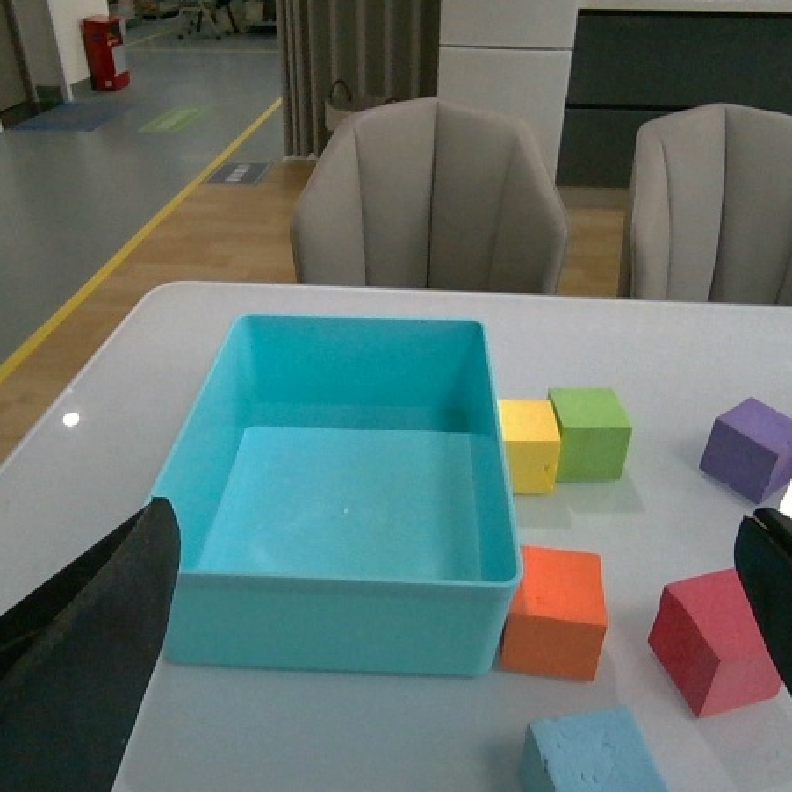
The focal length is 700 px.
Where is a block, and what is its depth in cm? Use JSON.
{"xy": [708, 643], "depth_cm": 40.9}
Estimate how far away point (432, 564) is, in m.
0.536
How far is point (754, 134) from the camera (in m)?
1.029
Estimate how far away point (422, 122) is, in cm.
101.5
